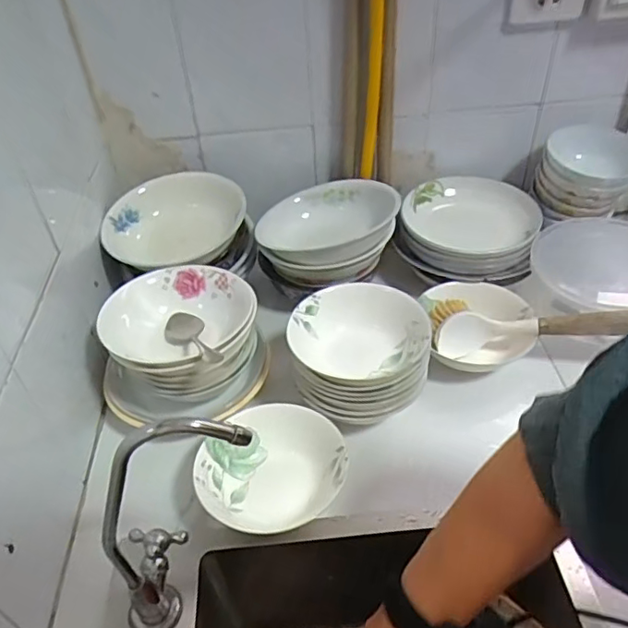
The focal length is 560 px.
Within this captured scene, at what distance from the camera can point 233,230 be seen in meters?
0.713

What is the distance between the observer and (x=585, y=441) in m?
0.287

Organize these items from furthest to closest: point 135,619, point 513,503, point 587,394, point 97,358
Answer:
point 97,358 > point 135,619 > point 513,503 > point 587,394

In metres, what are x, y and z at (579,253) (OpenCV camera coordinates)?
(0.323, -0.073, 0.688)

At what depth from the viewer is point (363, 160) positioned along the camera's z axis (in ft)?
2.637

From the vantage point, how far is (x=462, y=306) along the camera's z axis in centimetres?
64.7

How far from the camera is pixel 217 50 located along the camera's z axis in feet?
2.321

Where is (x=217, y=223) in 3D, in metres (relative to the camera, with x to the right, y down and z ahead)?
(-0.124, -0.115, 0.725)

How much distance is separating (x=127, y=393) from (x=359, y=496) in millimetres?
264

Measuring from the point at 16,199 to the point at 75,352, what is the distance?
0.566 ft

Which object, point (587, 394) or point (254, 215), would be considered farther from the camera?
point (254, 215)

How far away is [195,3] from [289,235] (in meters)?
0.290

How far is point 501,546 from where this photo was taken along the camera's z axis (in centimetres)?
33.4

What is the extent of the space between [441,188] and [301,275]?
27.1 centimetres

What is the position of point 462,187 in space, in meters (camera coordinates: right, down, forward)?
(0.210, -0.180, 0.804)

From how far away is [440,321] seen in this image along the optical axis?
63.6 centimetres

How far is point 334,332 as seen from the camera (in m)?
0.596

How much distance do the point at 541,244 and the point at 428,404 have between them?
24.5cm

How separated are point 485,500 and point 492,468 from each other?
26mm

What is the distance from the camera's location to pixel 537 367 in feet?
2.081

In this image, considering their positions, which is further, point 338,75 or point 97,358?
point 338,75

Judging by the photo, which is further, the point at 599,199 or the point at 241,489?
the point at 599,199

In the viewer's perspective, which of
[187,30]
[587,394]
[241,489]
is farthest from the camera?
[187,30]
